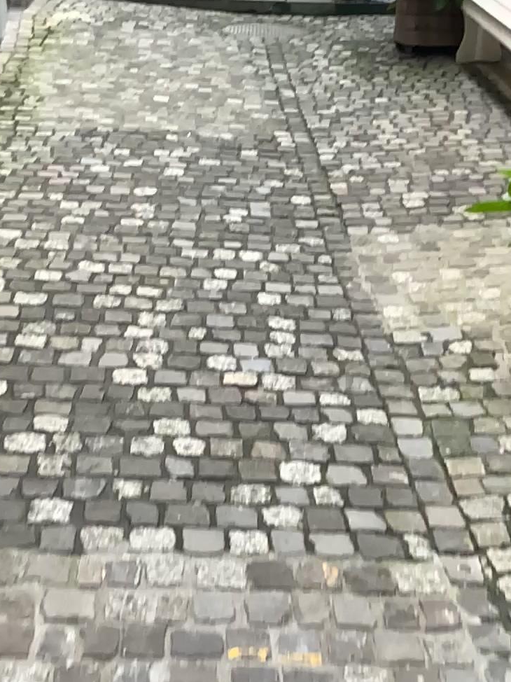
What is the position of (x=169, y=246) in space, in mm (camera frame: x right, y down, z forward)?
(-325, -355, 4209)

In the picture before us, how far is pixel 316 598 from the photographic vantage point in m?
2.31

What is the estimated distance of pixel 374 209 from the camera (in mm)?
4705

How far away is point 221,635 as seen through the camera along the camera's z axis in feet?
7.09

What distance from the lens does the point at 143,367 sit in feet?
10.7

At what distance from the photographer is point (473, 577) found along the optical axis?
2.41m

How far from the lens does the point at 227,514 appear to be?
2582 millimetres

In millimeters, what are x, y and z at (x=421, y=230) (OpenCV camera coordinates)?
(662, -439, 4475)

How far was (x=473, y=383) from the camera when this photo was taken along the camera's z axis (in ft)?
10.7

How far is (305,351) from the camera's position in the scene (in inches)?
136

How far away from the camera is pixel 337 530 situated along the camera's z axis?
256 centimetres
